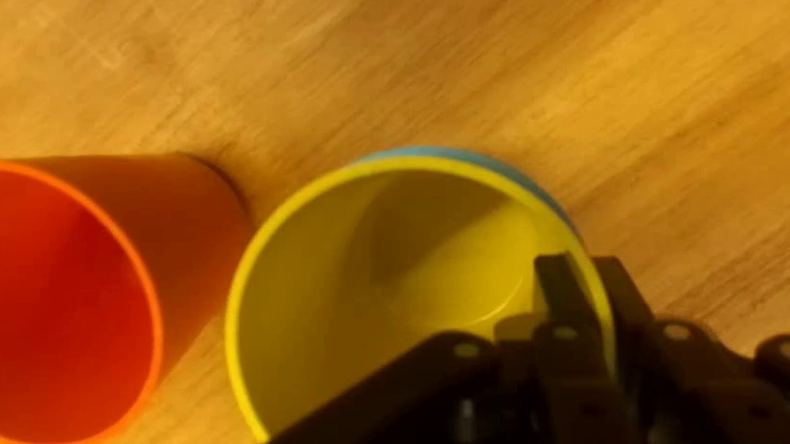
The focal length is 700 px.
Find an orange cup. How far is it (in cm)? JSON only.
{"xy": [60, 260], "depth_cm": 23.9}
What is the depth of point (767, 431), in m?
0.093
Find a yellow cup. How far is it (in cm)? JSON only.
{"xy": [389, 258], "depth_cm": 21.8}
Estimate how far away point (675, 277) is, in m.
0.238
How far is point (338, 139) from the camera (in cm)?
24.1
